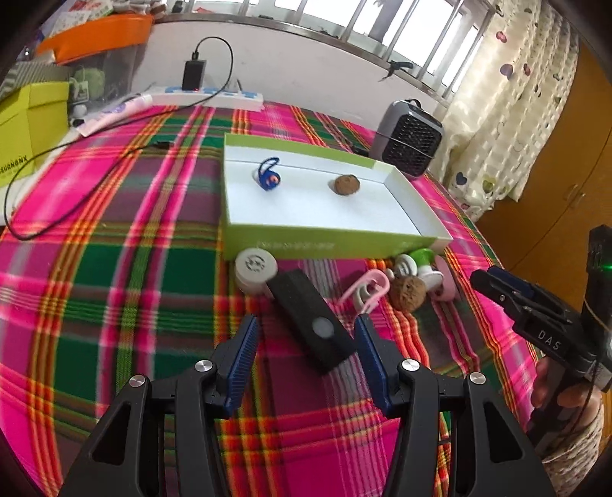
Compare the depth of pixel x=261, y=165 and pixel x=265, y=390. Which is farther? Answer in a sentence. Answer: Between pixel x=265, y=390 and pixel x=261, y=165, the one that lies farther from the camera is pixel x=261, y=165.
Which is nearer to the camera, would you say: pixel x=184, y=362 or pixel x=312, y=360? Answer in a sentence. Answer: Between pixel x=184, y=362 and pixel x=312, y=360, the one more in the foreground is pixel x=184, y=362.
From this vantage point, how far off is pixel x=237, y=88? Answer in a sentence. Answer: The z-distance from the camera to pixel x=237, y=88 is 37.6 cm.
If you measured straight from pixel x=184, y=362 to pixel x=115, y=280 with a ruler, what would you get? Answer in a sentence. Answer: The distance separating pixel x=184, y=362 and pixel x=115, y=280 is roughly 7.5 cm.
Measure pixel x=261, y=165 to pixel x=312, y=360, straight line. Answer in a sentence. Answer: The distance of pixel x=261, y=165 from pixel x=312, y=360 is about 18.4 cm.
the depth at pixel x=115, y=280? Answer in a sentence. Answer: The scene depth at pixel x=115, y=280 is 12.1 cm.
Depth of pixel x=272, y=446 from the viewer? Answer in a sentence. Answer: The camera is separated from pixel x=272, y=446 by 9.6 cm.
How far from pixel x=272, y=446 is pixel x=265, y=390? Answer in a sentence. Answer: The distance from pixel x=265, y=390 to pixel x=272, y=446 is 3.4 cm.
